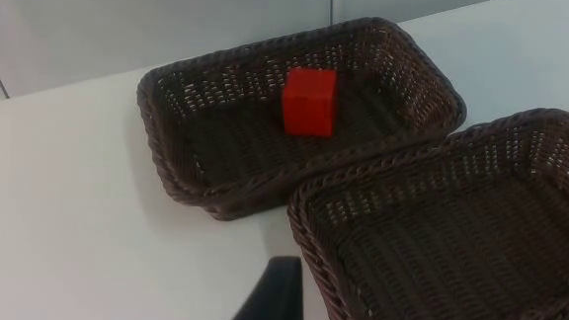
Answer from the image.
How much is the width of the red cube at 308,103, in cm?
5 cm
